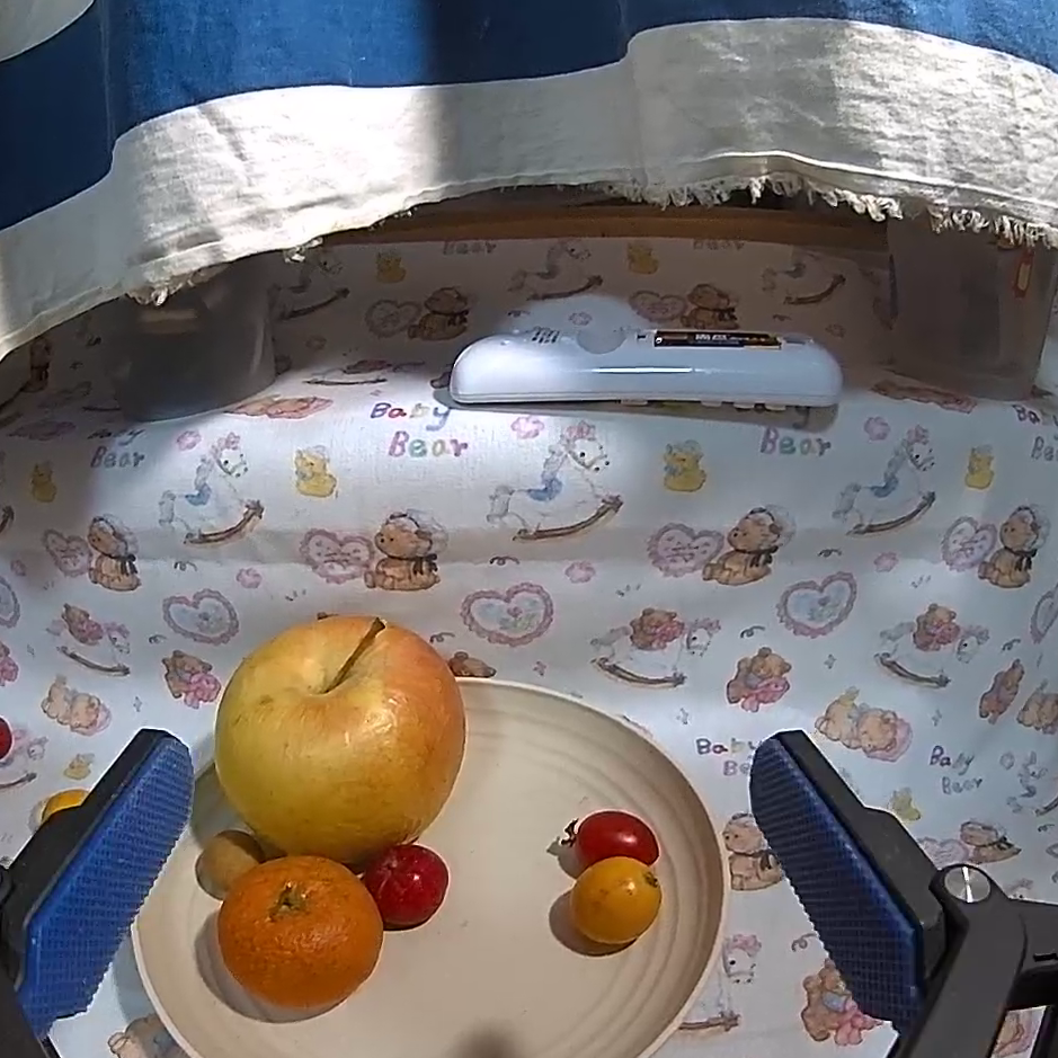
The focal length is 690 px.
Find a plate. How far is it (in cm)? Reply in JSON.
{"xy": [482, 1030], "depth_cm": 16.6}
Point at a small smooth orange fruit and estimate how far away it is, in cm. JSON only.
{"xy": [301, 933], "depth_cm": 16.4}
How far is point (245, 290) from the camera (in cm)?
27.2
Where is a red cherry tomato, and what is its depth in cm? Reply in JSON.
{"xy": [407, 882], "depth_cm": 19.8}
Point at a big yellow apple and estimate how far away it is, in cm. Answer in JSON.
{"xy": [338, 720], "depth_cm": 20.0}
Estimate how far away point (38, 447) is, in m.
0.266
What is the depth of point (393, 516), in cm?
25.0
